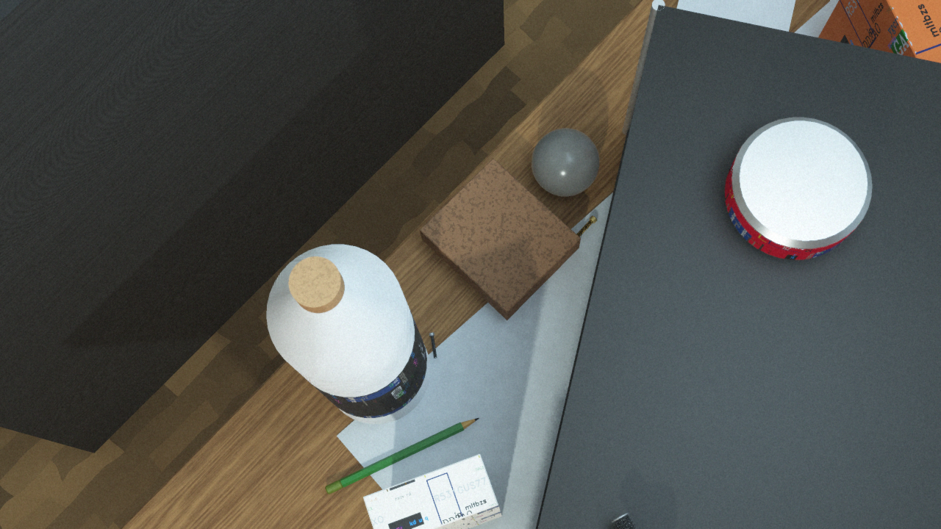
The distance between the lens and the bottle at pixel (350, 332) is 0.72 meters.
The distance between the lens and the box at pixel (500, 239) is 0.97 meters.
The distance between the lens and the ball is 0.96 meters.
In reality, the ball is 0.05 meters wide.
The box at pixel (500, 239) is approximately 0.10 meters in width.
